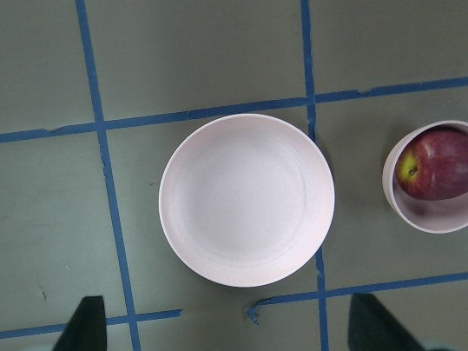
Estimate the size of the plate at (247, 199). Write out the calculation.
Physical span ≈ 19.8 cm
Edges: (159, 200), (334, 200)
Span in pixels = 334 - 159 = 175 px
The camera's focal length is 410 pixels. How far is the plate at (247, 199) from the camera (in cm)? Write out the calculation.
Depth = focal length · physical span / span in pixels = 410 · 19.8 / 175 = 46.4 cm
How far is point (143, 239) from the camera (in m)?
0.49
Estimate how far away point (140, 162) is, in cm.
47.0
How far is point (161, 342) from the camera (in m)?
0.52
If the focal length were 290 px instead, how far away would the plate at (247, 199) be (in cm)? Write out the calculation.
Depth = focal length · physical span / span in pixels = 290 · 19.8 / 175 = 32.8 cm
